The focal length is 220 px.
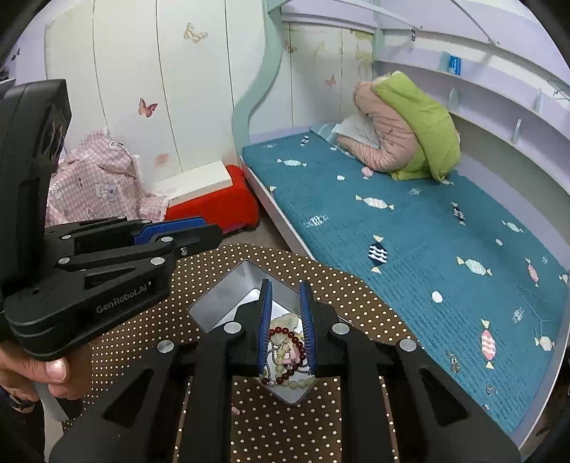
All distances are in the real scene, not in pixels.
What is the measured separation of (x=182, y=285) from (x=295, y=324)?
181 millimetres

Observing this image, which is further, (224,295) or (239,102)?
(239,102)

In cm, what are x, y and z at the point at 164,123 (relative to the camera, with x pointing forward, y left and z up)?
(105.4, 71.8, 64.7)

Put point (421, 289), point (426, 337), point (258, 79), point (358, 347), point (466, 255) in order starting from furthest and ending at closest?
1. point (258, 79)
2. point (466, 255)
3. point (421, 289)
4. point (426, 337)
5. point (358, 347)

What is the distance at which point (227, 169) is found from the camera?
1.337 metres

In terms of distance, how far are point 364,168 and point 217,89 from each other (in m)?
0.973

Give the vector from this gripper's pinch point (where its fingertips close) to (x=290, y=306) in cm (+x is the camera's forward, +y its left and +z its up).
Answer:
(12.4, -0.6, -5.2)

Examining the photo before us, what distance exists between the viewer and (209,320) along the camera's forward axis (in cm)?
22.9

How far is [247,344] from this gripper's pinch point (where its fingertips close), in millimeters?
59

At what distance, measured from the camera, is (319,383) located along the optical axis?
19.9 centimetres

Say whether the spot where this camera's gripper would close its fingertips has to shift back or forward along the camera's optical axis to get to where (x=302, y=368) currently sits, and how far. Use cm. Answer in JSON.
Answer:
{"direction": "forward", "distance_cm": 8.3}

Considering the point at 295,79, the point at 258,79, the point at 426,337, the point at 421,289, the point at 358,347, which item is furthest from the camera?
the point at 295,79

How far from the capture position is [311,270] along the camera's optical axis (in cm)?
31.5

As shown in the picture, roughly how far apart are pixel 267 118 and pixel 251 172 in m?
0.430

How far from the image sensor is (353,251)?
2.291ft

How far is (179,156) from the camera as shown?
1.230 meters

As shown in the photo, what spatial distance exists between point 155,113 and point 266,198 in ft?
2.811

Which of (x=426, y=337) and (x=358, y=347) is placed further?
(x=426, y=337)

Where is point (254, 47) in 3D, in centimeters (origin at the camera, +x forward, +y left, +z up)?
(96.6, 17.9, 110.1)

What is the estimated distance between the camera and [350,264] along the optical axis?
0.662 metres

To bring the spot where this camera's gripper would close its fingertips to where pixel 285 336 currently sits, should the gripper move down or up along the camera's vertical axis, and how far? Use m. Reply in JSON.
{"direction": "down", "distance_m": 0.083}

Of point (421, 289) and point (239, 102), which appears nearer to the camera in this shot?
point (421, 289)

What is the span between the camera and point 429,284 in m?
0.568

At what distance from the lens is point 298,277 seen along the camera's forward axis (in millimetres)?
308

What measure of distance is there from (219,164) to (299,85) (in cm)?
75.5

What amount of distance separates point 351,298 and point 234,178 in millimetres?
1130

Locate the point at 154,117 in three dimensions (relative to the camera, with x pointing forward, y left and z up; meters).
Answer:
(1.001, 0.765, 0.674)
